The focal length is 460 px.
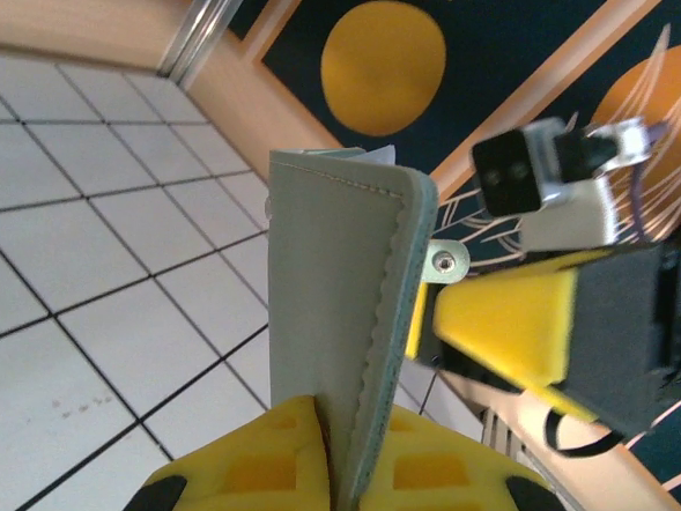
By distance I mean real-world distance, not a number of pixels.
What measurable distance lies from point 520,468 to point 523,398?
68.2cm

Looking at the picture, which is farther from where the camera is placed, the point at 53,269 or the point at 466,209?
the point at 466,209

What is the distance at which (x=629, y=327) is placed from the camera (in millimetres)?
139

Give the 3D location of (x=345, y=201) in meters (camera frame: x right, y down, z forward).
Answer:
(0.001, -0.009, 0.075)

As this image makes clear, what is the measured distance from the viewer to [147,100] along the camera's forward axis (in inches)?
24.23

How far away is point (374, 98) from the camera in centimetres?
65.6

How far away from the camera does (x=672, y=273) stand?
154 mm

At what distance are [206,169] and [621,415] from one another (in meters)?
0.55

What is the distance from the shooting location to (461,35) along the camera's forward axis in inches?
23.48

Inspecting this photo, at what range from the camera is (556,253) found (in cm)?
21.1

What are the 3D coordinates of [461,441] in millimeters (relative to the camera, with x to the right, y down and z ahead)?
(20, 30, 75)

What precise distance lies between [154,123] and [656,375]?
1.956ft

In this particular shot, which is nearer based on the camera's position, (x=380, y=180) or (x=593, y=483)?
(x=380, y=180)

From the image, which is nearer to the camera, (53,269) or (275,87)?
(53,269)

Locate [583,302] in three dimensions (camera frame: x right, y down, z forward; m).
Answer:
(0.070, 0.014, 0.133)

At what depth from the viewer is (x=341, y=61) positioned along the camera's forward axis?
0.66 m

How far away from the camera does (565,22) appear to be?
0.55 m

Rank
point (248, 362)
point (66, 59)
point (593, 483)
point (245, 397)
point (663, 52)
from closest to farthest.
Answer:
1. point (245, 397)
2. point (248, 362)
3. point (663, 52)
4. point (66, 59)
5. point (593, 483)

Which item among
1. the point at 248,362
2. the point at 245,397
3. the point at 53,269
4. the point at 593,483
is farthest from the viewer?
the point at 593,483

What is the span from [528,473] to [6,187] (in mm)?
438

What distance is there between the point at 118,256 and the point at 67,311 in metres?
0.08

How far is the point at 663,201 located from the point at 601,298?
1.722ft

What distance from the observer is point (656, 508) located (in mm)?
647
